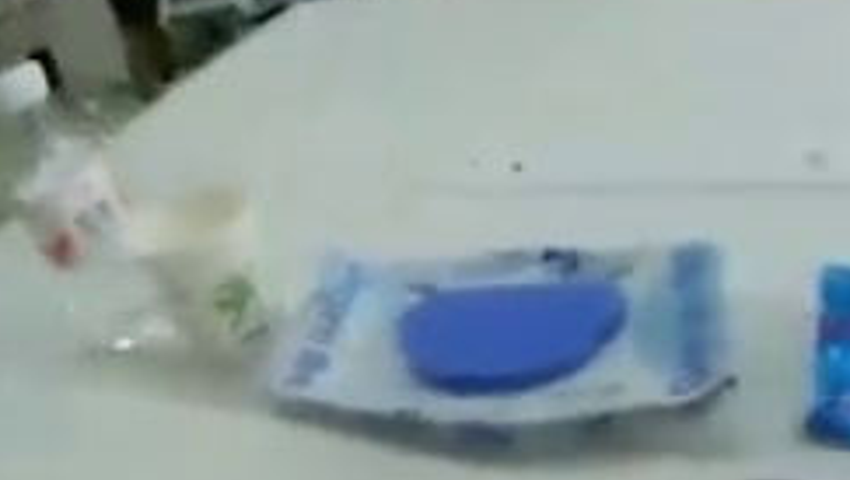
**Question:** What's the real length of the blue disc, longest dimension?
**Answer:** 9.8 centimeters

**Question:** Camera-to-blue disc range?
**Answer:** 33.2 centimeters

